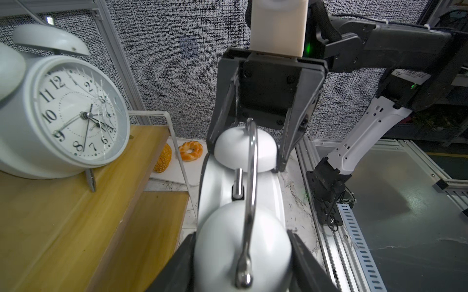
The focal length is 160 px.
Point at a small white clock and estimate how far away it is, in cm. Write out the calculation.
Location: (65, 124)
Endpoints: (64, 56), (64, 176)
Apparent size = 176 - 56 = 120 px
Actual size ≈ 10.7 cm
Depth = focal length * actual size / apparent size = 160 * 10.7 / 120 = 14.3 cm
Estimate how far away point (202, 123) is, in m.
0.776
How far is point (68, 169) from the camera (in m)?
0.155
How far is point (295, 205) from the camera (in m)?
0.542
